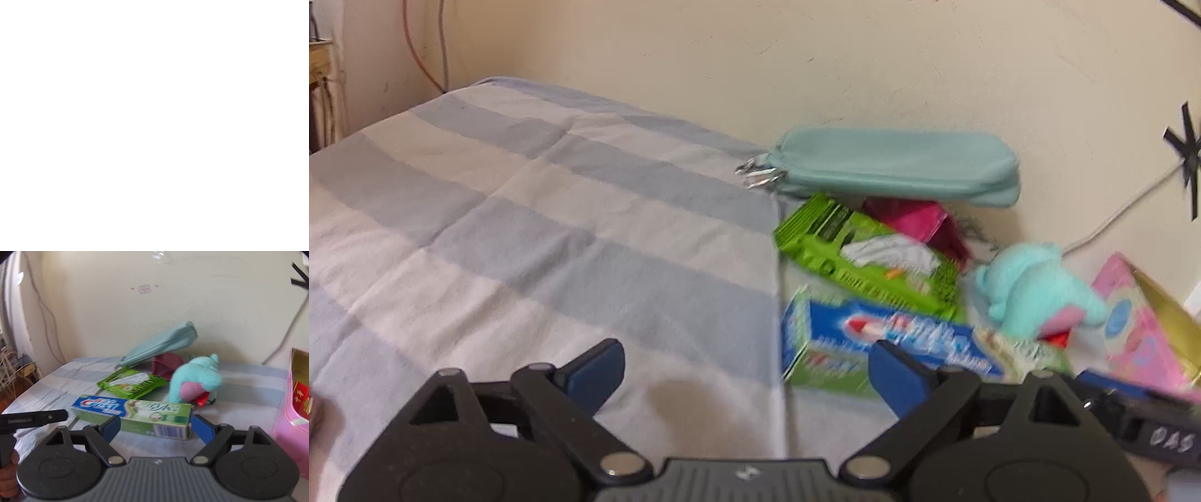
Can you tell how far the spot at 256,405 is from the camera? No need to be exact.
About 19 cm.

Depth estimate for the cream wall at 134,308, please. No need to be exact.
About 37 cm.

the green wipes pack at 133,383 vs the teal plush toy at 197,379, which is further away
The green wipes pack.

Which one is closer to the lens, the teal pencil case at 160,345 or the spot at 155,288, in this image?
The teal pencil case at 160,345.

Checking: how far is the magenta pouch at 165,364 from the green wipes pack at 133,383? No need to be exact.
About 7 cm.

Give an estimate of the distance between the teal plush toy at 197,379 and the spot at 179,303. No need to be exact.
About 25 cm.

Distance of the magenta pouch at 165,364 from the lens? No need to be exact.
About 28 cm.

